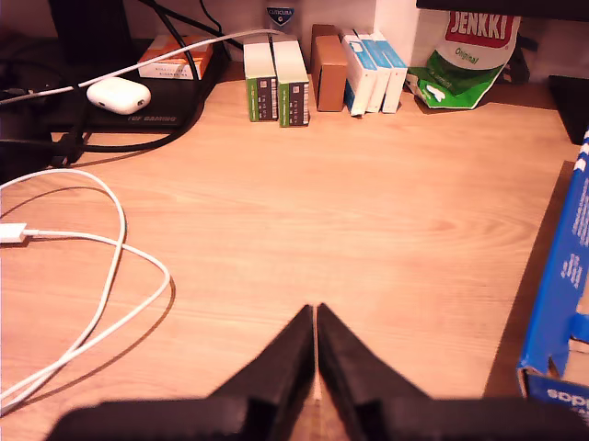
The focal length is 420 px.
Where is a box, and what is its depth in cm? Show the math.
Position in the image: (259, 64)
Edges: (246, 79), (275, 76)
Size in pixels = sqrt((275 - 246)**2 + (79 - 76)**2) = 29 px
Actual size ~ 3.0 cm
Depth = focal length * actual size / size in pixels = 420 * 3.0 / 29 = 43.4 cm
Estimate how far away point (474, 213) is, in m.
0.343
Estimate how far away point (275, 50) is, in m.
0.491
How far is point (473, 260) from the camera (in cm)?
30.1
